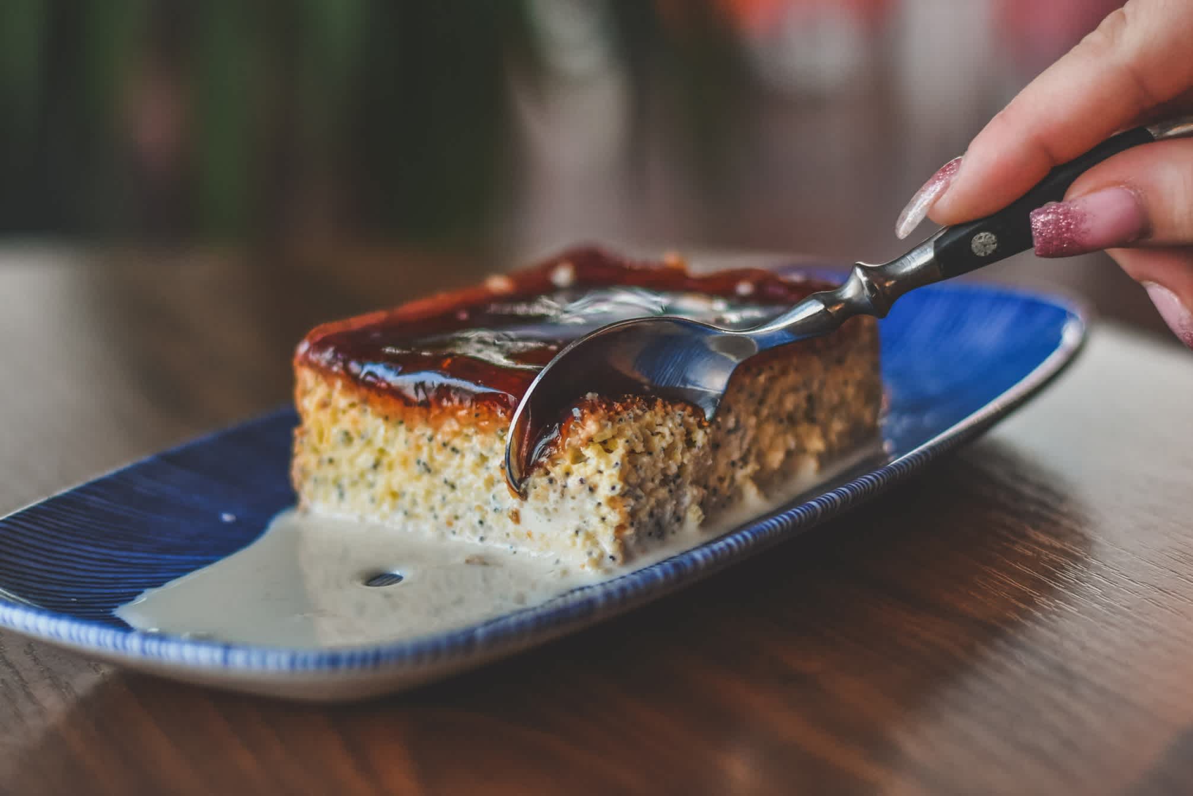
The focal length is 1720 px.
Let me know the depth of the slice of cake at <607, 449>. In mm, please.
Around 258 millimeters.
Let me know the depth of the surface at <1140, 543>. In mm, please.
Around 258 millimeters.
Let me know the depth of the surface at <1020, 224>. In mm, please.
Around 252 millimeters.
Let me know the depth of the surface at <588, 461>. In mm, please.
Around 258 millimeters.
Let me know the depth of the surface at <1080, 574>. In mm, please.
Around 247 millimeters.
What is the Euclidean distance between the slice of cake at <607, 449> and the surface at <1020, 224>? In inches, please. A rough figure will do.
Estimated: 3 inches.
